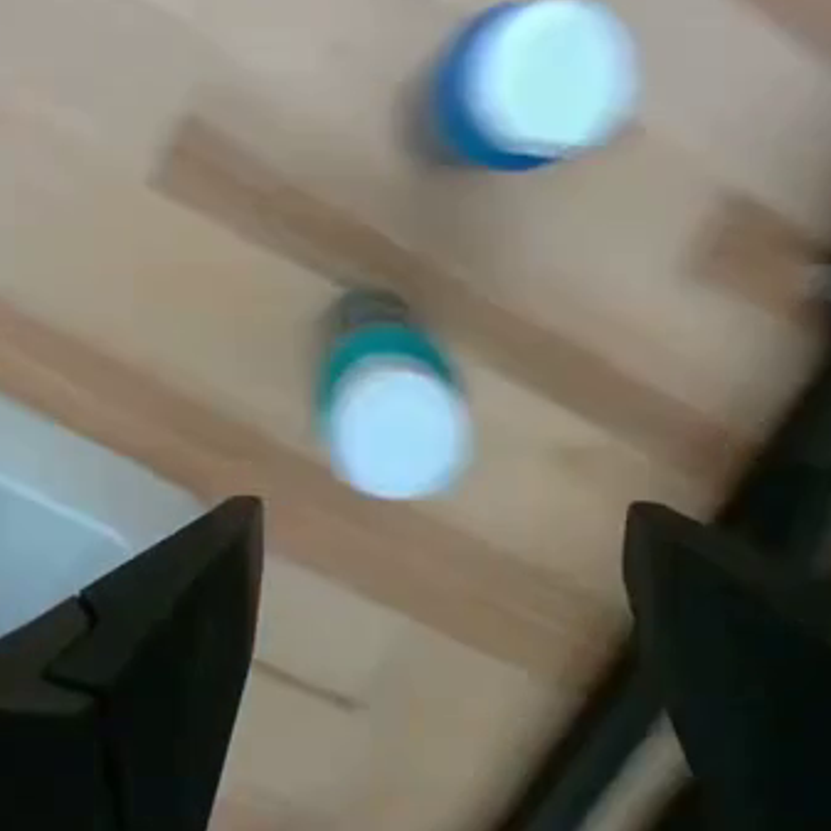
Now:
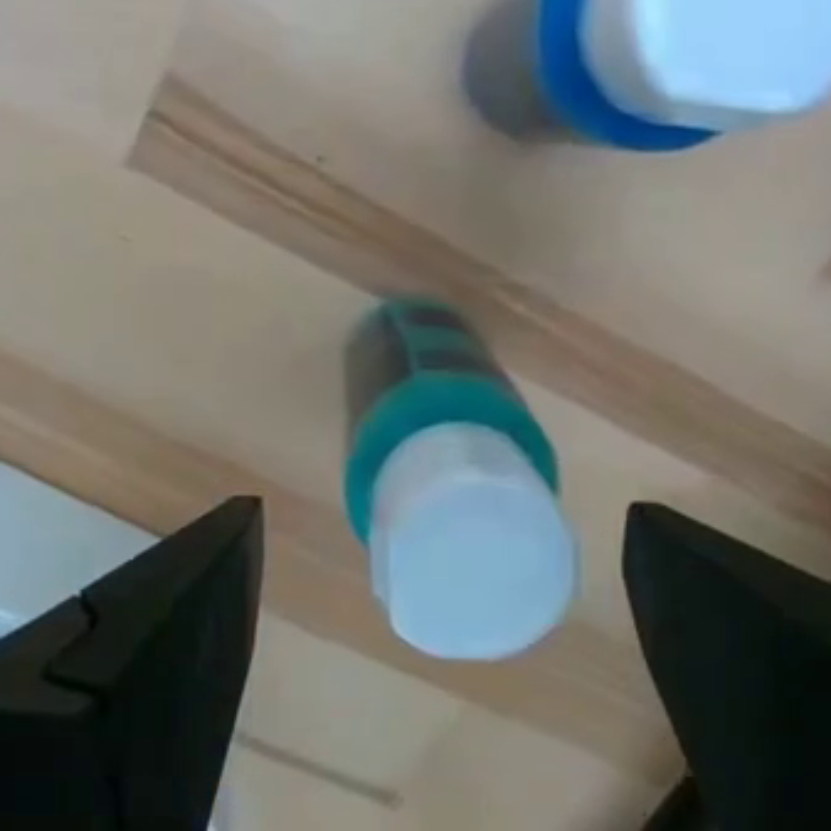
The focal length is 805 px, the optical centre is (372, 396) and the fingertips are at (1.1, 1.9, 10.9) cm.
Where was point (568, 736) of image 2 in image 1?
[494, 650]
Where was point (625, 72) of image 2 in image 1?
[483, 121]
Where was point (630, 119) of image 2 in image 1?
[495, 151]
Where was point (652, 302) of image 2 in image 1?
[549, 292]
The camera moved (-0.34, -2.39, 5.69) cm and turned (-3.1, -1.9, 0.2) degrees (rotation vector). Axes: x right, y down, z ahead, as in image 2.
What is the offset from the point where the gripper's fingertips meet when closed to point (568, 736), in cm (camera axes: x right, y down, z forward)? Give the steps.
Match in image 1: (494, 650)
Lens distortion: small
With the camera's turn undone = (494, 650) rotated by (3.1, 1.9, -0.2) degrees = (520, 604)
Parallax in y = 604 - 736 = -132 px
Pixels from centre = 604 - 396 = 208 px
Depth = (focal length · move down - pixels from centre · move ahead) / parallax = (805 · (-2.39) - 208 · 5.69) / (-132) = (-1923.95 - 1183.52) / (-132) = -3107.47 / (-132) = 23.5 cm
Right of the camera = (x - centre x) · depth / focal length = (568 - 372) · 23.5 / 805 = 5.7 cm
Down from the camera = (y - centre y) · depth / focal length = (736 - 396) · 23.5 / 805 = 9.9 cm
Offset = (right, down, depth) - fingertips = (5.7, 9.9, 23.5) - (1.1, 1.9, 10.9) = (4.6, 8.0, 12.6) cm
Would closing now pinch that exact spot? no
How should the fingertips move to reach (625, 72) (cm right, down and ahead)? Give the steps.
Match in image 1: (483, 121)
Lens distortion: small
With the camera's turn undone = (483, 121) rotated by (3.1, 1.9, -0.2) degrees = (512, 69)
Parallax in x = 512 - 625 = -113 px
Pixels from centre = 512 - 372 = 140 px
Depth = (focal length · move right - pixels from centre · move ahead) / parallax = (805 · (-0.34) - 140 · 5.69) / (-113) = (-273.7 - 796.6) / (-113) = -1070.3 / (-113) = 9.5 cm
Right of the camera = (x - centre x) · depth / focal length = (625 - 372) · 9.5 / 805 = 3.0 cm
Down from the camera = (y - centre y) · depth / focal length = (72 - 396) · 9.5 / 805 = -3.8 cm
Offset = (right, down, depth) - fingertips = (3.0, -3.8, 9.5) - (1.1, 1.9, 10.9) = (1.9, -5.7, -1.4) cm
Would closing now pinch that exact spot? no
